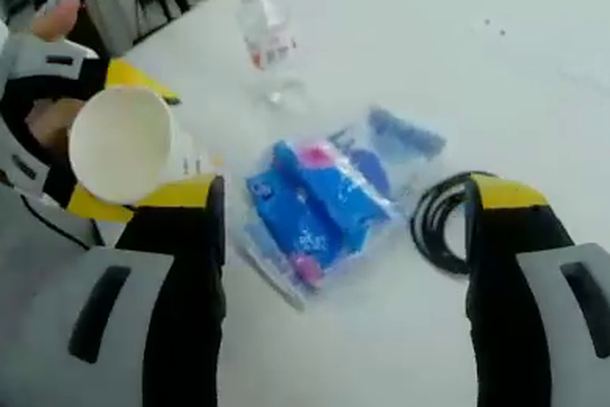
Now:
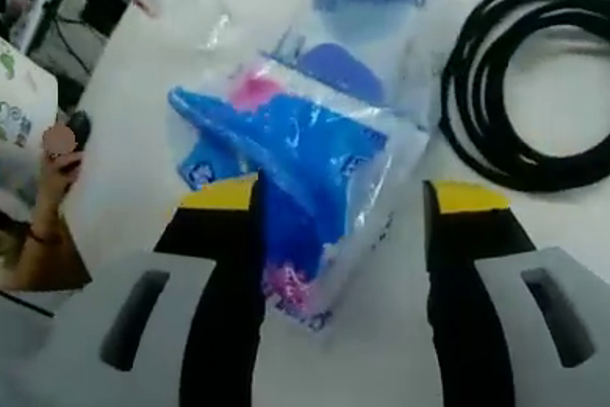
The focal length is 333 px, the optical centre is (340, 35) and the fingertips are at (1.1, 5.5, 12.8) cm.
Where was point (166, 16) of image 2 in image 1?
[267, 73]
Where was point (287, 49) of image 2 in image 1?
[341, 141]
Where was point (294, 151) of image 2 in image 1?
[343, 206]
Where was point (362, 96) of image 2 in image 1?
[380, 190]
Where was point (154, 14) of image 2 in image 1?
[261, 68]
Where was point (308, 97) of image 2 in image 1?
[351, 177]
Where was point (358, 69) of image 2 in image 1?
[381, 174]
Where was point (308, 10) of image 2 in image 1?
[363, 123]
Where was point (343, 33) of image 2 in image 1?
[381, 151]
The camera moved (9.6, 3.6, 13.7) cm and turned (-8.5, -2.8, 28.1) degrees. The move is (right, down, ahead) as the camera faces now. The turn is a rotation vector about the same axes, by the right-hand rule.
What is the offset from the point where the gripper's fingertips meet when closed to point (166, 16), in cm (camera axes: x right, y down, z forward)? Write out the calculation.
Match in image 1: (267, 73)
Lens distortion: too large to triangulate
Depth by eye ≈ 24.7 cm
Right of the camera ≈ -14.3 cm
Down from the camera ≈ -1.6 cm
Offset = (right, down, depth) − fingertips = (-14.3, -1.6, 24.7) − (1.1, 5.5, 12.8) = (-15.4, -7.1, 11.9) cm
Between the fingers? no
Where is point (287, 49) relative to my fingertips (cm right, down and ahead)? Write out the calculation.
Match in image 1: (341, 141)
Lens distortion: small
Without the rotation = (341, 141) rotated by (8.5, 2.8, -28.1) degrees = (393, 75)
Disparity in x = 393 − 287 = 106 px
Pixels from centre = 393 − 340 = 53 px
Depth = (focal length × move right − pixels from centre × move ahead) ÷ disparity = (333 × 9.6 − 53 × 13.7) ÷ 106 = (3196.8 − 726.1) ÷ 106 = 2470.7 ÷ 106 = 23.3 cm
Right of the camera = (x − centre x) × depth ÷ focal length = (287 − 340) × 23.3 ÷ 333 = -3.7 cm
Down from the camera = (y − centre y) × depth ÷ focal length = (49 − 35) × 23.3 ÷ 333 = 1.0 cm
Offset = (right, down, depth) − fingertips = (-3.7, 1.0, 23.3) − (1.1, 5.5, 12.8) = (-4.8, -4.5, 10.5) cm
Between the fingers? no
